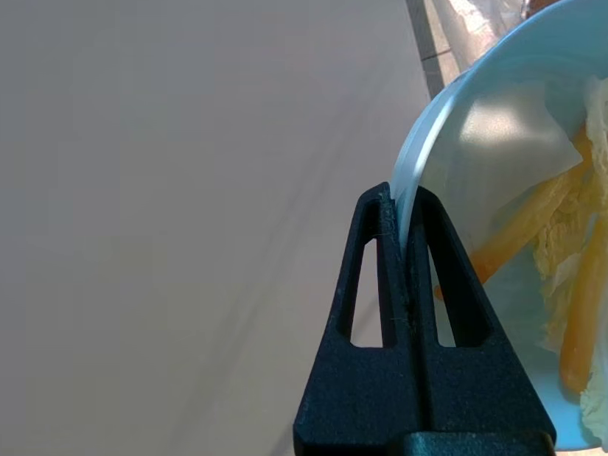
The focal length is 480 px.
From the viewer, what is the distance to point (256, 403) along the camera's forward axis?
10.30 inches

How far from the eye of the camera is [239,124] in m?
0.282

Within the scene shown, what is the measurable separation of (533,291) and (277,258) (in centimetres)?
16.6

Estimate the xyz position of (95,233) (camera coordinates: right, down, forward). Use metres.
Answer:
(-0.084, 0.002, 0.208)

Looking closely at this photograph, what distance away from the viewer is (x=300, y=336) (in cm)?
29.8

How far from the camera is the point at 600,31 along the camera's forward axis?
4.56 inches

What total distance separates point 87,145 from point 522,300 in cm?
18.1

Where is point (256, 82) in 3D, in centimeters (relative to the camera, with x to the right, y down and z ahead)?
(-2.8, -8.9, 29.8)

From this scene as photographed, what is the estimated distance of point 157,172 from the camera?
235 mm

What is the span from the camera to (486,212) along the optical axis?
0.145 m

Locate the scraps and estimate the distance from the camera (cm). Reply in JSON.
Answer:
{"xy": [595, 269], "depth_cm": 13.8}

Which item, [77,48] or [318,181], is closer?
[77,48]

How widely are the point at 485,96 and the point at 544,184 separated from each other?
0.033 metres

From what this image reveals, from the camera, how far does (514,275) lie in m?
0.154

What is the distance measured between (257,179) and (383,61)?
0.723 ft

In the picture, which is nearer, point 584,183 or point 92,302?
point 584,183

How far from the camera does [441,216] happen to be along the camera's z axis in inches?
4.39

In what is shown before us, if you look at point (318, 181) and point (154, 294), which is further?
point (318, 181)
